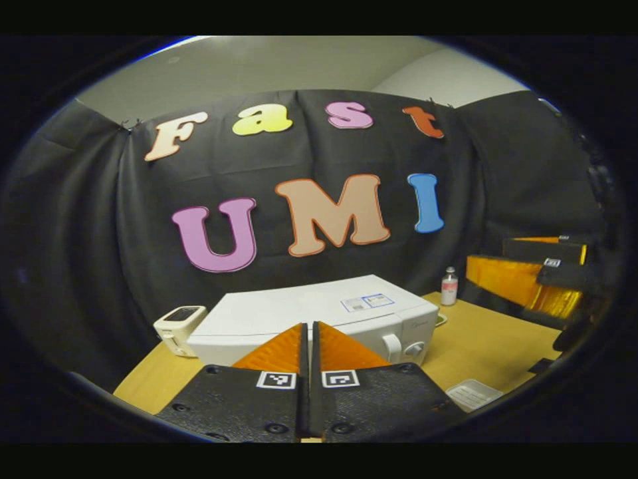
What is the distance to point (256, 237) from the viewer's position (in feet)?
2.147

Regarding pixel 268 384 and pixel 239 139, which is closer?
pixel 268 384

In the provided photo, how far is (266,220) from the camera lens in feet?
2.147

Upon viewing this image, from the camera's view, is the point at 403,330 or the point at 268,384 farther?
the point at 403,330

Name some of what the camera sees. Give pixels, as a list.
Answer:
- blue-edged panel [368,302]
- white box-shaped microwave oven [314,309]

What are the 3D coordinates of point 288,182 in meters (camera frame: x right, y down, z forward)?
(-0.097, -0.208, 0.652)

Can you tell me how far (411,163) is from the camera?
28.44 inches

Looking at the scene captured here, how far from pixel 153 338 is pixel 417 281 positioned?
116.6 centimetres

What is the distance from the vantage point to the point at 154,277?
59.7 cm

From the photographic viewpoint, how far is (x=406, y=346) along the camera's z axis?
0.315 meters

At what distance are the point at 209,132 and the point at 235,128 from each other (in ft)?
0.314

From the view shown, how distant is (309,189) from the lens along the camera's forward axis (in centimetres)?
66.8

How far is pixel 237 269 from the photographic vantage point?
65.4 centimetres

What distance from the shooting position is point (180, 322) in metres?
0.464

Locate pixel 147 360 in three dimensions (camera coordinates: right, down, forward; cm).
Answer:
(-57.3, 46.1, 42.0)

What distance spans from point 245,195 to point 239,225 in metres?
0.108

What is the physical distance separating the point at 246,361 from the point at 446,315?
74.3cm
